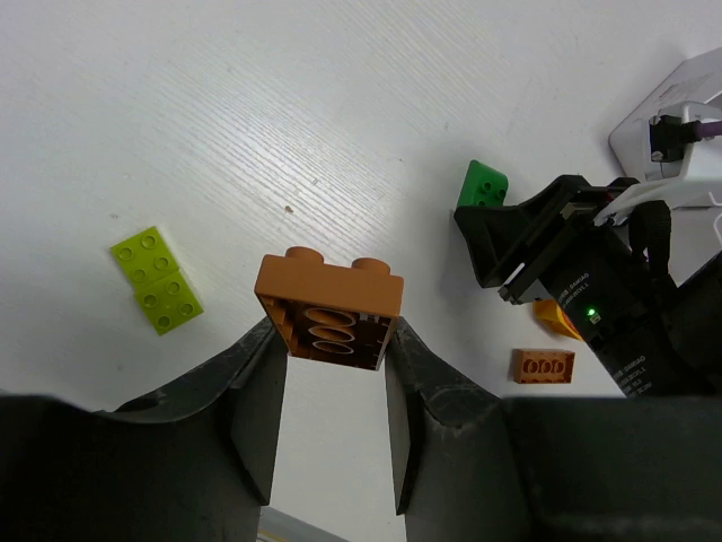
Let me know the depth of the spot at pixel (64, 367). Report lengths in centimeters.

Around 29.8 centimetres

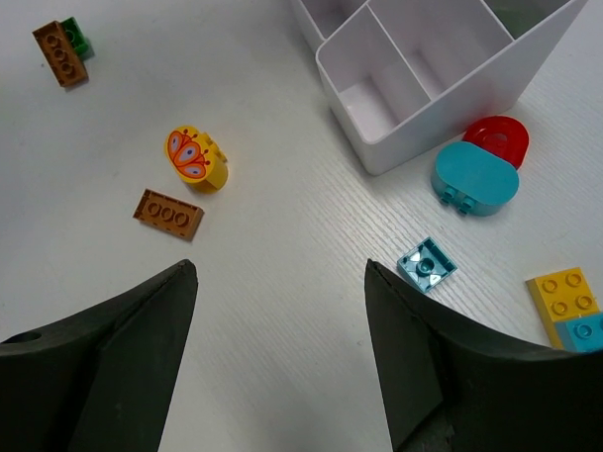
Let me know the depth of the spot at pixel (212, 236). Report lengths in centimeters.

Around 36.3 centimetres

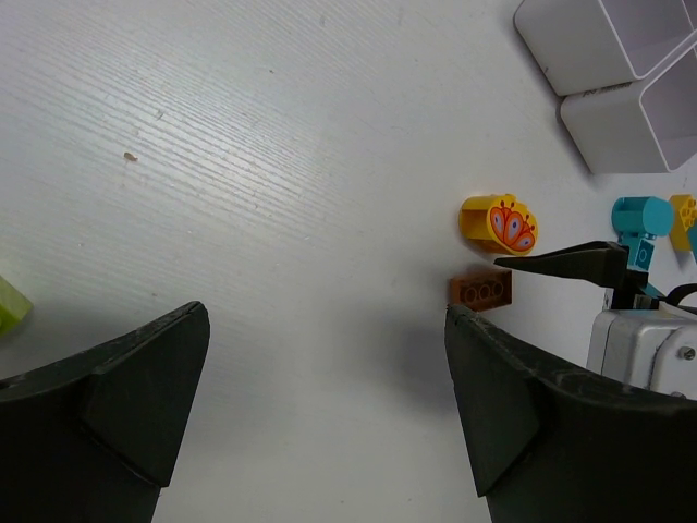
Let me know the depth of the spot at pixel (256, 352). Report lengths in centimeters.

Around 28.4 centimetres

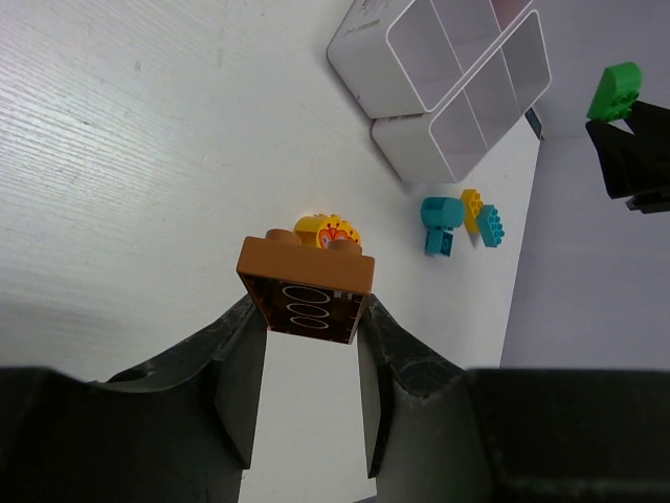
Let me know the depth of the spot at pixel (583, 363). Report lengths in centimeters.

Around 76.2 centimetres

